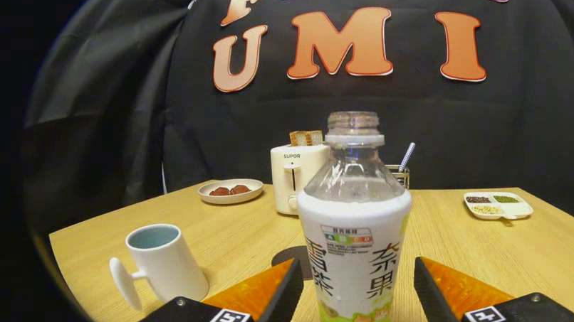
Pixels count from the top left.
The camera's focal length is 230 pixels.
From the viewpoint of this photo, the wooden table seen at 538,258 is sixteen centimetres away.
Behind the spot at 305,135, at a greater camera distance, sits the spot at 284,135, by twenty-six centimetres.
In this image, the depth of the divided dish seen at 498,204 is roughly thirty-five centimetres.
